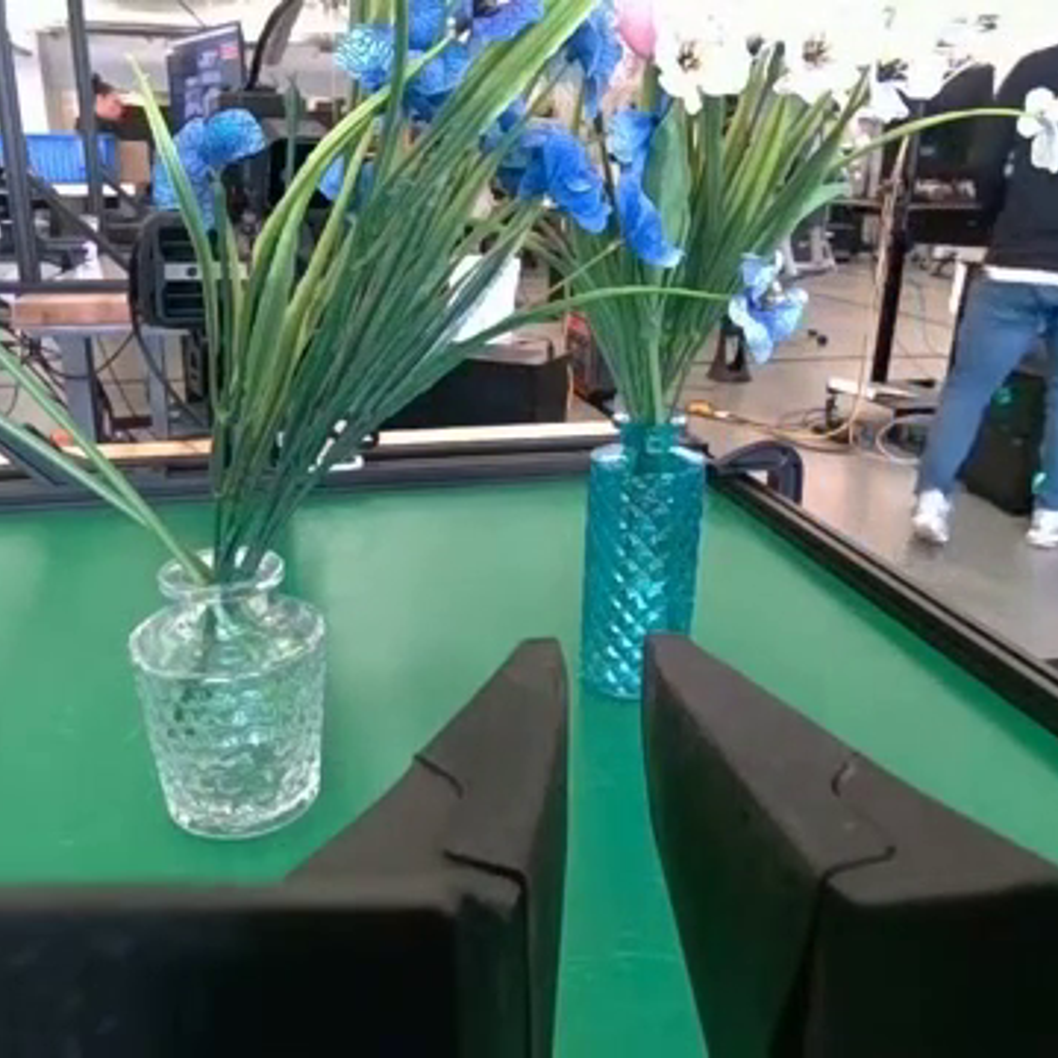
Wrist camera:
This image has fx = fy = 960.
how long the blue vase in real life
Use inches.
5.2 inches.
width check, the blue vase vs 4 inches: is it wider
No.
